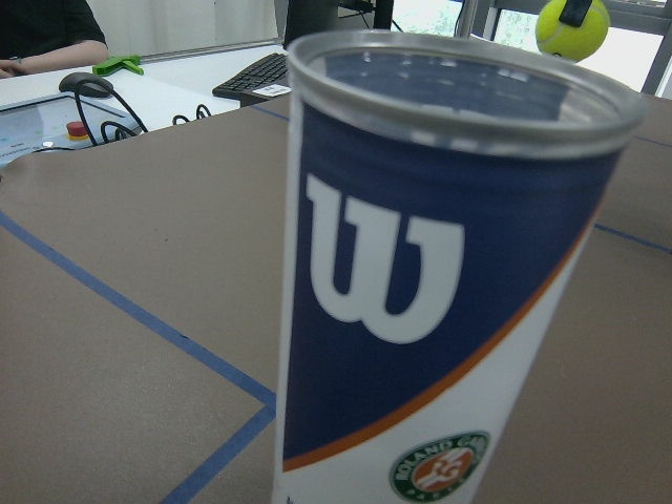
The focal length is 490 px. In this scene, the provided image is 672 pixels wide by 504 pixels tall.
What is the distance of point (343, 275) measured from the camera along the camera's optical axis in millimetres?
102

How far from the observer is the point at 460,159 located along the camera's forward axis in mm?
80

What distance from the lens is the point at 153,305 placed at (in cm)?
34.7

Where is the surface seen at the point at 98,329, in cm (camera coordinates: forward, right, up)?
(32.2, -15.7, -5.0)

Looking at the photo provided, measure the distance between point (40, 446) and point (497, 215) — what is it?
0.264m

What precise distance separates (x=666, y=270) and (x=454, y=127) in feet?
1.576

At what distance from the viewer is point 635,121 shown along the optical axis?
13.0 centimetres

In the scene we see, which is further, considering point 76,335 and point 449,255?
point 76,335

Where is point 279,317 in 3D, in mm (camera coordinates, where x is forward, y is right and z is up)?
(349, -40, -46)

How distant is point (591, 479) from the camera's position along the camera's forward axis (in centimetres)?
26.3

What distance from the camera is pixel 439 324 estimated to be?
9.9 cm

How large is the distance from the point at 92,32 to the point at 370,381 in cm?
158.2

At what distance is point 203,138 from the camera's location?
2.020ft

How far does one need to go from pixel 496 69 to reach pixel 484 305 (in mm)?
74

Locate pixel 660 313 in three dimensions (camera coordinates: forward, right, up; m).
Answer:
(0.399, 0.267, -0.049)

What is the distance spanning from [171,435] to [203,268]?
155mm

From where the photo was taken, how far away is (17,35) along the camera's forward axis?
1277mm

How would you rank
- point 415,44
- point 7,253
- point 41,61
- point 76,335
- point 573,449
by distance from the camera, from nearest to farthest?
point 415,44 < point 573,449 < point 76,335 < point 7,253 < point 41,61

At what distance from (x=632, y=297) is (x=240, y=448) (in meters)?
0.347

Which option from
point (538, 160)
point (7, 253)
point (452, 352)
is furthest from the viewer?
point (7, 253)

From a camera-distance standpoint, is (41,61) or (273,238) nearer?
(273,238)

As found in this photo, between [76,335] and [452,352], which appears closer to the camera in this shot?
[452,352]

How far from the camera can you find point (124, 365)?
298 millimetres
